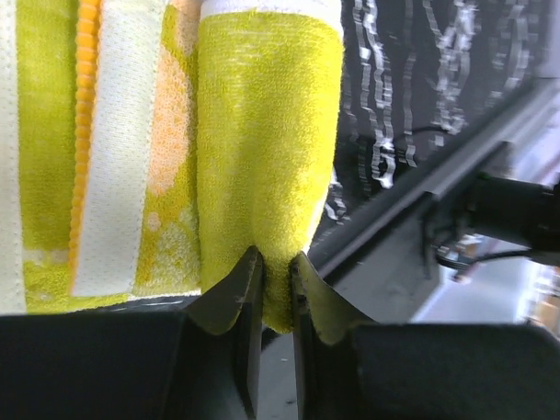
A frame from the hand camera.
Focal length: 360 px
Measured in 3D, the distance from the surface at <388, 202> to the surface at <370, 6> is 0.144 m.
The camera is separated from the surface at <227, 191> by 0.137 m.
Measured from the camera, the surface at <458, 67> is 0.315 m away.
The z-distance from the camera to the surface at <257, 201> is 0.131 m.
The range from the camera to the surface at <500, 202> is 0.346 m.
The vector from the surface at <257, 201> to the surface at <227, 191> has a length of 0.013 m.
The distance from the camera to the surface at <370, 6> is 0.220 m.
From where the picture was taken, the surface at <463, 41> is about 0.310 m away.
